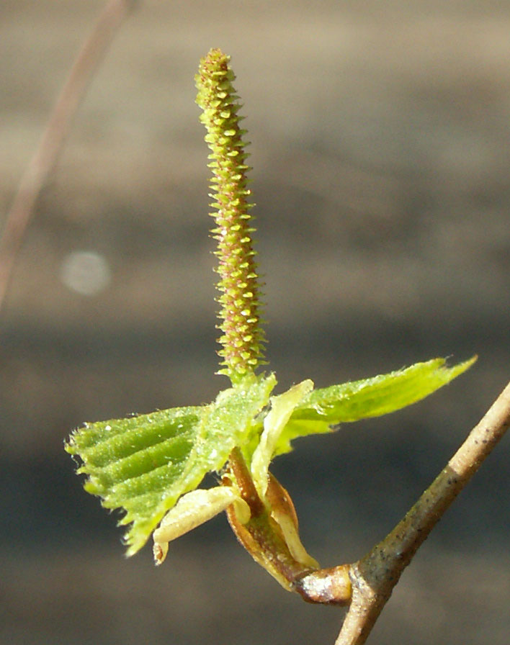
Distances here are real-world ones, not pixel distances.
What distance separates the spot at (416,531) from the spot at (343,395)? A rough figure will do. Answer in a sentence.
Answer: Between the spot at (416,531) and the spot at (343,395), the distance is 1 cm.
The young green leaf near (165,453) — depth? A rough figure will do. Answer in a sentence.
Answer: The z-distance from the camera to the young green leaf near (165,453) is 8 cm.
The spot at (104,482) — depth? A rough figure will do. Answer in a sentence.
Answer: The camera sees the spot at (104,482) at a depth of 8 cm.
Depth to the spot at (136,471), please. A rough figure will do. Answer in a sentence.
Answer: The camera sees the spot at (136,471) at a depth of 8 cm.
Tell me the distance between the camera and the spot at (416,531). A rough figure will do. Answer in a sentence.
Answer: The distance between the lens and the spot at (416,531) is 7 cm.
